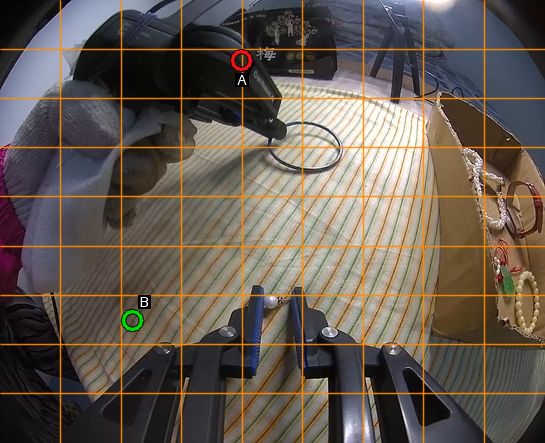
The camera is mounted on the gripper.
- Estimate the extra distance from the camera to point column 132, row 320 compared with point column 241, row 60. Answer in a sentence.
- I'd say 0.056 metres.
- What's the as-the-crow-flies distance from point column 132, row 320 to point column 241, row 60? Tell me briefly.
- Approximately 0.186 metres.
